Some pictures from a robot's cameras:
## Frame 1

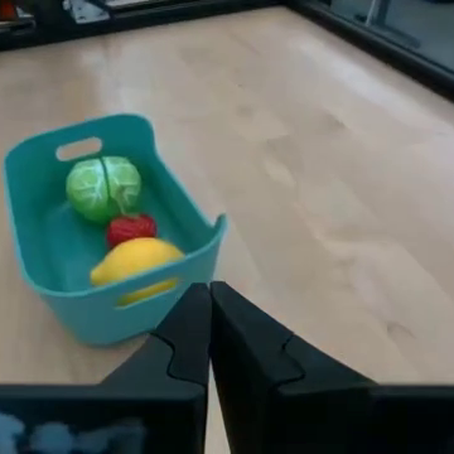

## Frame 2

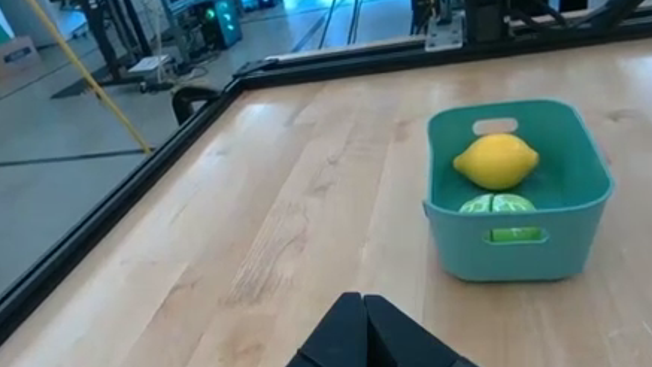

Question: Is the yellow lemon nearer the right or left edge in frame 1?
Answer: Left.

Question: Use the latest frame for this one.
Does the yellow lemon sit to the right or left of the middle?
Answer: Right.

